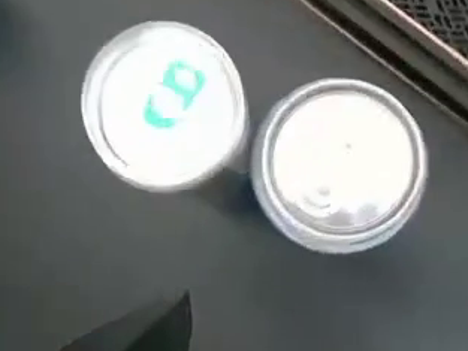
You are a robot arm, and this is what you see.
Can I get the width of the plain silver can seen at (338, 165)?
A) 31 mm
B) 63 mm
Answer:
B)
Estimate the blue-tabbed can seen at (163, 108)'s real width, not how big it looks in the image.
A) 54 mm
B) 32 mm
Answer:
A)
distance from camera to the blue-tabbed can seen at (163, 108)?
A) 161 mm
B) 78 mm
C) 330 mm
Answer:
A)
